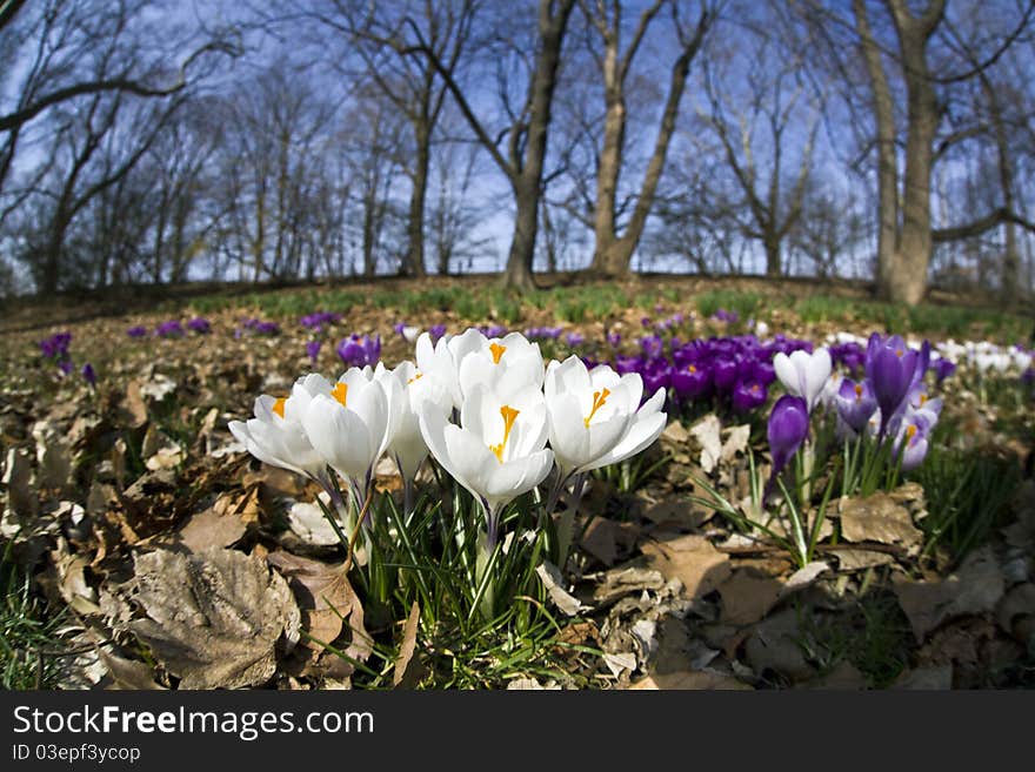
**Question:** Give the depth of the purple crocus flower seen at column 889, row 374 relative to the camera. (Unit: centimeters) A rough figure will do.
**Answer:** 38cm

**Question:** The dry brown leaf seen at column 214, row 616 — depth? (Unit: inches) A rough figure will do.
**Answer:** 11in

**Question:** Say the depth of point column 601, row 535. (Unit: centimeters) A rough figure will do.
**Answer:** 37cm

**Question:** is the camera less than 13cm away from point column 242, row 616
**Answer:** nope

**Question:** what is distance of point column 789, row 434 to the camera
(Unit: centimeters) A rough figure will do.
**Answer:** 36cm

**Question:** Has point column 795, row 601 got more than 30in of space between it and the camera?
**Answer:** nope

